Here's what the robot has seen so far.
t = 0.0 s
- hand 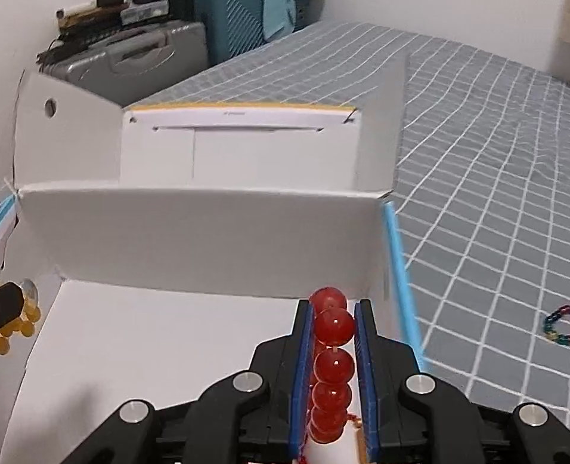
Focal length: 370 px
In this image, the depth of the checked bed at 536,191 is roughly 0.489 m.
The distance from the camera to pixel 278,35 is 1.127 m.
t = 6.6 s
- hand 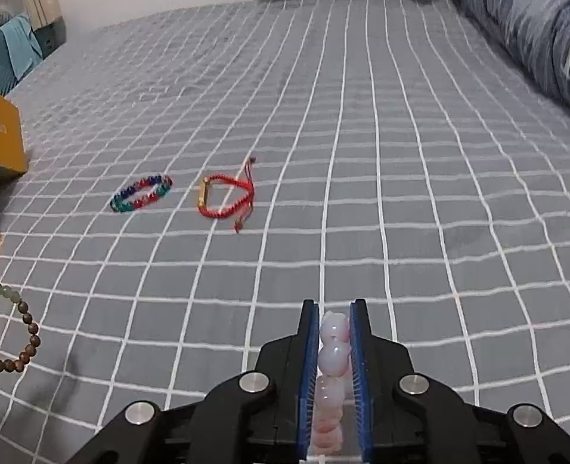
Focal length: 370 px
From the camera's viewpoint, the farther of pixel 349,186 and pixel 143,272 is pixel 349,186.
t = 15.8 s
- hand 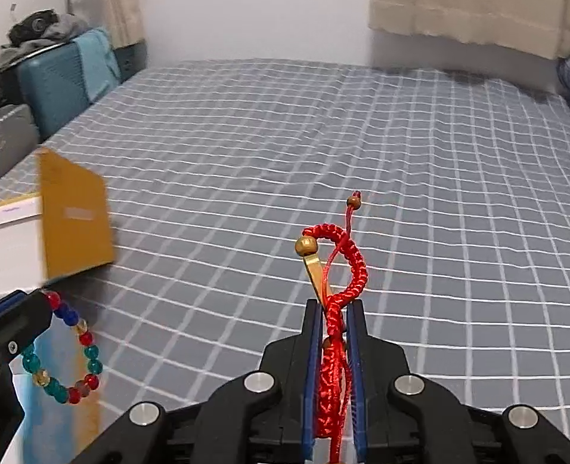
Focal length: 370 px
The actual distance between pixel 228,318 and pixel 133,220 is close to 0.277 m.
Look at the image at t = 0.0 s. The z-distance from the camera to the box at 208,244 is 0.301 m.
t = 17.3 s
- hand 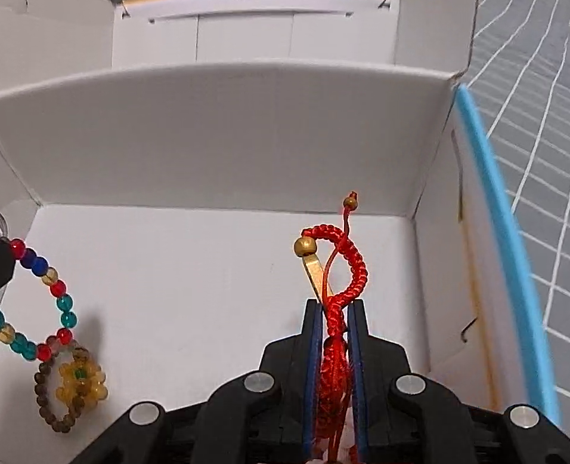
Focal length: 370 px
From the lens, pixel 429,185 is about 0.210 m away.
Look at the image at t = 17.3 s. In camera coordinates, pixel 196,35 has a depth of 0.374 m.
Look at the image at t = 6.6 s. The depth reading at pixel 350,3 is 0.899 m.
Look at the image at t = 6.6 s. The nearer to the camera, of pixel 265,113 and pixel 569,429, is pixel 569,429.
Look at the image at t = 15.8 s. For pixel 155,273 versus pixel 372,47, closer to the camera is pixel 155,273.
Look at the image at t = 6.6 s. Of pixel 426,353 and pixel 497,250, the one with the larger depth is pixel 497,250.
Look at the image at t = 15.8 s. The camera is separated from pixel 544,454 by 0.048 m.
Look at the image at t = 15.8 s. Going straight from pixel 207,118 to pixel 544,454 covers 0.928 m.
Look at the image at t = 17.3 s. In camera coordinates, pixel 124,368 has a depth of 0.208 m.
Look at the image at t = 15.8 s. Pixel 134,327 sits 0.385 m from the camera.
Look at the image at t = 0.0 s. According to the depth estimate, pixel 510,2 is 0.798 m from the camera.
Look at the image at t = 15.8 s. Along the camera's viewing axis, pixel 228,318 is 0.394 m out.
